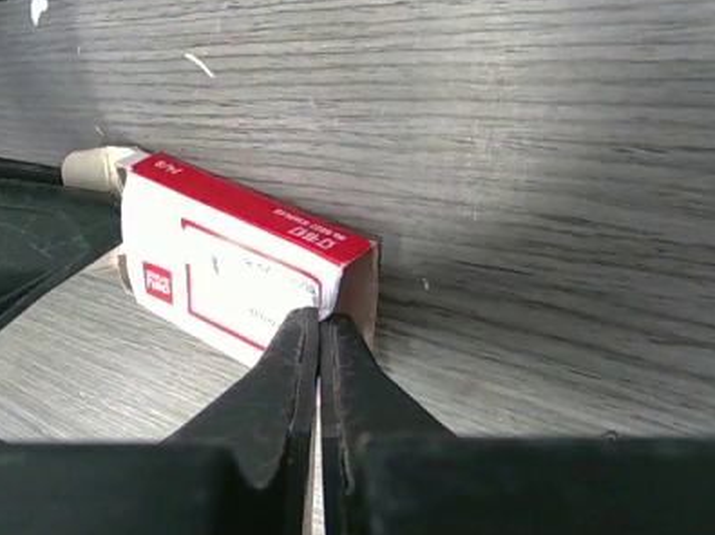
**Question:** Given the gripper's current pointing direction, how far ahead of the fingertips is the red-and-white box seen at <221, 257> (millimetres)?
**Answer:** Only counting the approach direction, the red-and-white box seen at <221, 257> is forward of the fingertip plane by 17 millimetres.

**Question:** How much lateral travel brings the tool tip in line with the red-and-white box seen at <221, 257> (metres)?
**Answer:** The left-right offset of the red-and-white box seen at <221, 257> with respect to the end effector is 0.022 metres to the left.

